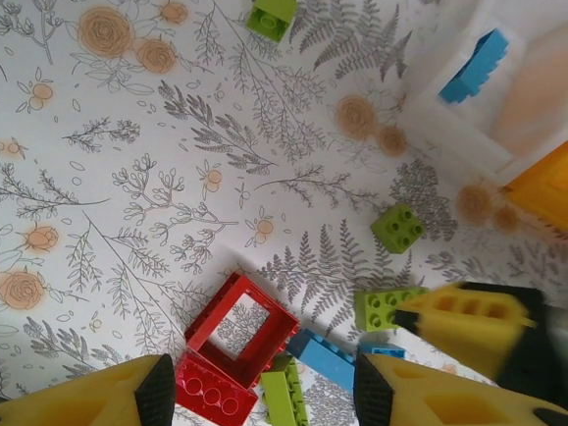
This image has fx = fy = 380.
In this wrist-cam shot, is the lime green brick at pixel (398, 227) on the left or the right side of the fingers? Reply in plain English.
The answer is right.
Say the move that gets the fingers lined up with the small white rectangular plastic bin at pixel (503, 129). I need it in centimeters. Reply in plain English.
23.3 cm to the right and 0.2 cm up.
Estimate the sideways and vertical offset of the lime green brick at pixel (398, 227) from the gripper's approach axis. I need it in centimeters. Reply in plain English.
Go 11.7 cm to the right and 6.6 cm down.
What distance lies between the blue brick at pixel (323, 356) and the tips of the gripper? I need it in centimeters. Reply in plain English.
21.3 cm in a straight line.
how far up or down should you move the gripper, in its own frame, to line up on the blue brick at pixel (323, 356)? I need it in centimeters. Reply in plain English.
The TCP, moving up or down in gripper coordinates to center on the blue brick at pixel (323, 356), needs to go 14.2 cm down.
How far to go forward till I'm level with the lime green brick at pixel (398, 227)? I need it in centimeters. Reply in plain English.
22.4 cm or so.
